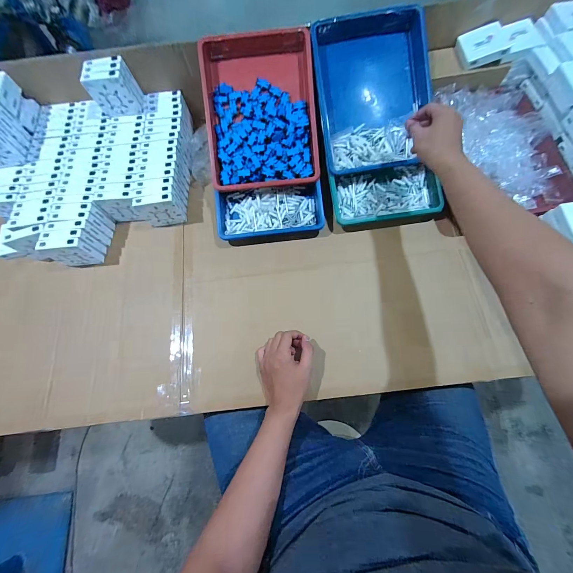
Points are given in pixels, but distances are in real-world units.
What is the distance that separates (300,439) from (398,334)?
0.888 feet

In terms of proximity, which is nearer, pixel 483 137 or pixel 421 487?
pixel 421 487

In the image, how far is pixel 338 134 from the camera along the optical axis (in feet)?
2.00

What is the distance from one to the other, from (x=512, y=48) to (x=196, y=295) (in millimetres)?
871

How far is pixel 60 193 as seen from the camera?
601 millimetres

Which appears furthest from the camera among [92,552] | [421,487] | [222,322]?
[92,552]

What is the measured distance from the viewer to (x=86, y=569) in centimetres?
105.5

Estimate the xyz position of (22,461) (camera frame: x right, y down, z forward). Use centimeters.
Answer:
(-114.6, 76.1, 118.8)

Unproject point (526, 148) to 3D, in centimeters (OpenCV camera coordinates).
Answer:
(52.5, -30.2, 59.9)

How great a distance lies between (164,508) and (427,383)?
1.21m

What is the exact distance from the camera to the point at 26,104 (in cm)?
64.9

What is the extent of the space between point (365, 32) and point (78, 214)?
71.8 cm

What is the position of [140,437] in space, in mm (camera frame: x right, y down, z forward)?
(-634, 655, 1188)

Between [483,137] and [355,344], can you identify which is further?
[483,137]

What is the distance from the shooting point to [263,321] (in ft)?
1.97

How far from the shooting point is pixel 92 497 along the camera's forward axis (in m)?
1.14

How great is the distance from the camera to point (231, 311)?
60.5 cm

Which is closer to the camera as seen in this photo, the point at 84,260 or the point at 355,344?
the point at 355,344

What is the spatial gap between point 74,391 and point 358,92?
868 mm

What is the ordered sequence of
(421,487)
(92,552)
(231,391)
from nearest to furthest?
1. (421,487)
2. (231,391)
3. (92,552)

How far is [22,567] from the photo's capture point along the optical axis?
3.391 ft

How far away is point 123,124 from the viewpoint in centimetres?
65.4

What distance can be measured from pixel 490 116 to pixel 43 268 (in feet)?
3.53
